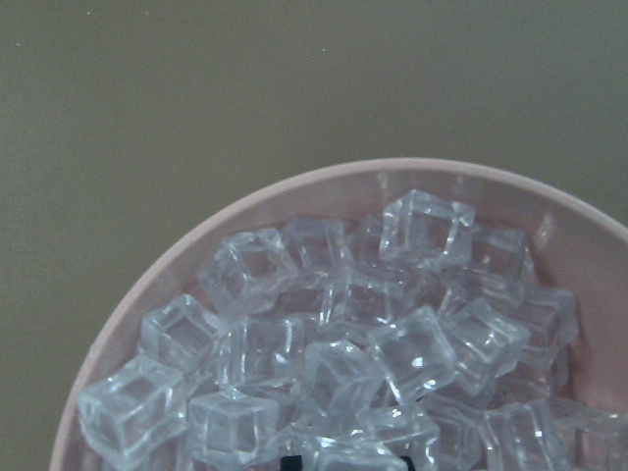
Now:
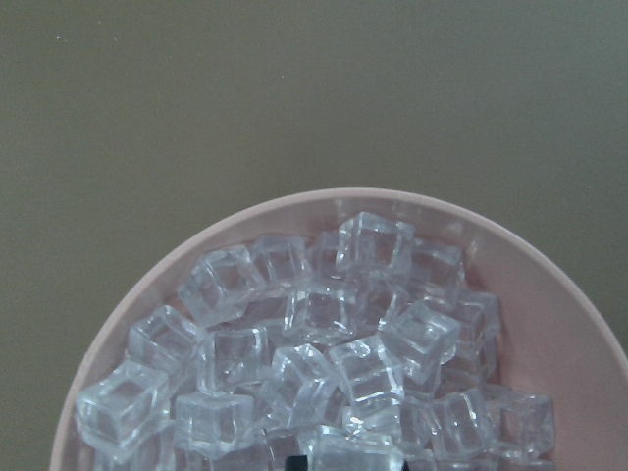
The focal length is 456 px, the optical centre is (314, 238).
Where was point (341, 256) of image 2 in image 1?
[387, 243]
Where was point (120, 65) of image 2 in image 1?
[150, 39]
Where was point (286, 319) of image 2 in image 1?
[321, 314]
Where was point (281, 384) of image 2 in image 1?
[313, 386]
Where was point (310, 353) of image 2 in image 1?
[348, 350]
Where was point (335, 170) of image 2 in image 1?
[379, 150]
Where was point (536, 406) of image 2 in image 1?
[621, 429]
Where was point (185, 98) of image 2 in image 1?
[218, 73]
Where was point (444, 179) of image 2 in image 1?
[506, 160]
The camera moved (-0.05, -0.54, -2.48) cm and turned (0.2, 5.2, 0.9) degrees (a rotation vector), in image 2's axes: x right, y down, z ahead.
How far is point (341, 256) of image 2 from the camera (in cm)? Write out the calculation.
Same point in image 1: (387, 243)
Lens distortion: small
Without the rotation = (387, 243) rotated by (-0.2, -5.2, -0.9) degrees = (345, 244)
Disparity in y = 244 − 256 = -12 px
Pixels from centre = 244 − 238 = 6 px
Depth = (focal length × move down − pixels from centre × move ahead) / disparity = (456 × (-0.54) − 6 × (-2.48)) / (-12) = (-246.24 − (-14.88)) / (-12) = -231.36 / (-12) = 19.3 cm
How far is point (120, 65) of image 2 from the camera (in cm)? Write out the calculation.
Same point in image 1: (150, 39)
Lens distortion: small
Without the rotation = (150, 39) rotated by (-0.2, -5.2, -0.9) degrees = (99, 36)
Disparity in y = 36 − 65 = -29 px
Pixels from centre = 36 − 238 = -202 px
Depth = (focal length × move down − pixels from centre × move ahead) / disparity = (456 × (-0.54) − (-202) × (-2.48)) / (-29) = (-246.24 − 500.96) / (-29) = -747.2 / (-29) = 25.8 cm
